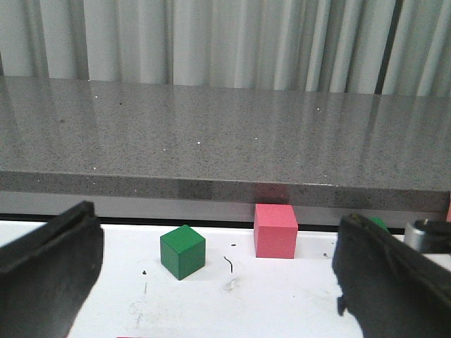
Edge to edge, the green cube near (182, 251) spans 76 millimeters.
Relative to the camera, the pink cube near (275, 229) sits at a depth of 511 millimeters.
